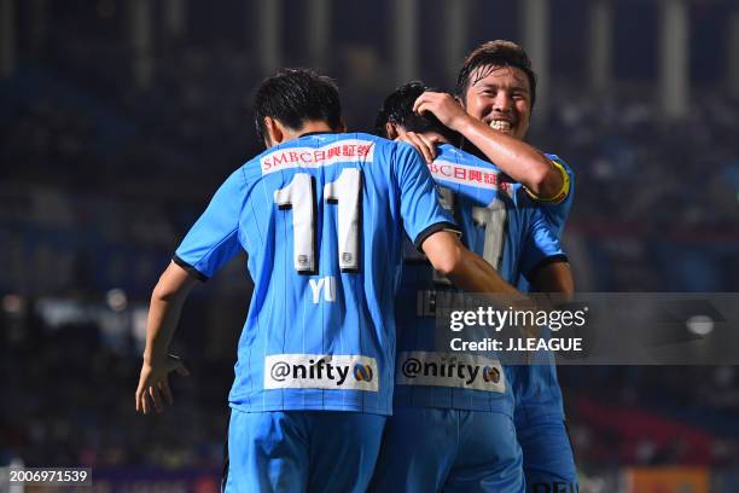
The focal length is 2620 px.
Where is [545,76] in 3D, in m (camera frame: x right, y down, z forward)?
(4.47, -4.32, 66.69)

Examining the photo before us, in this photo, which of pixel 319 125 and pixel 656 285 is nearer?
pixel 319 125

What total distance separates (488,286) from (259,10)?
5636 cm

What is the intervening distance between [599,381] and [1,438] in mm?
13301

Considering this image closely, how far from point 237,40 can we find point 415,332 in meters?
55.7

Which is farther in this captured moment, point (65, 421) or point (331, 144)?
point (65, 421)

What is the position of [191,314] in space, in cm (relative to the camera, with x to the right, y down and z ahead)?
(-314, 120, 4625)

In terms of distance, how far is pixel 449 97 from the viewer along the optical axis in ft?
29.2

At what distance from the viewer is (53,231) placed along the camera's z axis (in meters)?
41.0

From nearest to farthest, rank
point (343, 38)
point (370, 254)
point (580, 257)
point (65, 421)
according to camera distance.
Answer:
point (370, 254) → point (65, 421) → point (580, 257) → point (343, 38)

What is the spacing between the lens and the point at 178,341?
45.6 meters

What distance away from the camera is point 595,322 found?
34.0 ft

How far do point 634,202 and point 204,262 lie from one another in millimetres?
44205

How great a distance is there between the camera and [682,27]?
70625 mm

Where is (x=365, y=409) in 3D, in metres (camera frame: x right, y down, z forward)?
(-0.01, 0.48, 7.70)

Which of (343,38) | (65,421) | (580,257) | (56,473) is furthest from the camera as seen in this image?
(343,38)

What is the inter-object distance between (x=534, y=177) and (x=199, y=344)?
1485 inches

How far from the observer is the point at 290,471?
300 inches

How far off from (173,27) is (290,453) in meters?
53.9

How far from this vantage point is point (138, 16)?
194 ft

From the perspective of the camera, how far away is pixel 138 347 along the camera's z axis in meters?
44.0

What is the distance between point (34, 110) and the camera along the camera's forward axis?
45.7m
